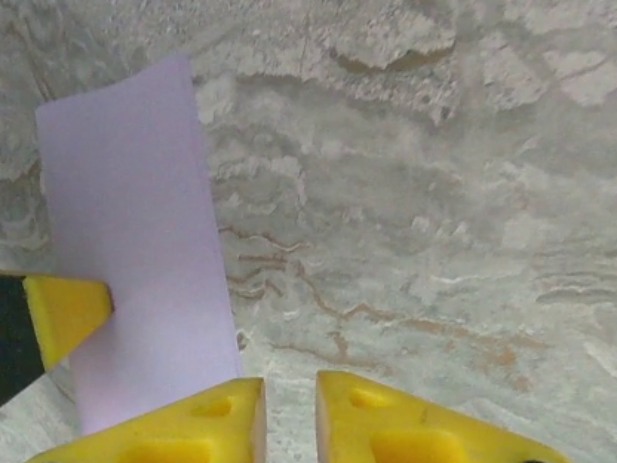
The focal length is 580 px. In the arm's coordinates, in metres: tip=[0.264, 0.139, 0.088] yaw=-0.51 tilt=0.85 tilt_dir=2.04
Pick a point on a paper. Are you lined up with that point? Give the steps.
Paper: pixel (129, 205)
Where the gripper would land if it went straight down: (489, 316)
Offset right in the image ≈ -0.158 m
Offset up in the image ≈ 0.026 m
Image right, in the arm's axes = (cos(yaw), sin(yaw)) = (cos(-0.51), sin(-0.51)) = (0.873, -0.488)
Image up, in the arm's axes = (-sin(yaw), cos(yaw)) = (0.488, 0.873)
Move = offset right · image right + offset up · image up = -0.158 · (0.873, -0.488) + 0.026 · (0.488, 0.873) = (-0.125, 0.100) m
Target = tip + move = (0.264, 0.139) + (-0.125, 0.100) = (0.139, 0.239) m
Distance to move = √((-0.125)² + 0.100²) = 0.160 m
Lined up (within 0.02 m)? 0.160 ≥ 0.02, so no
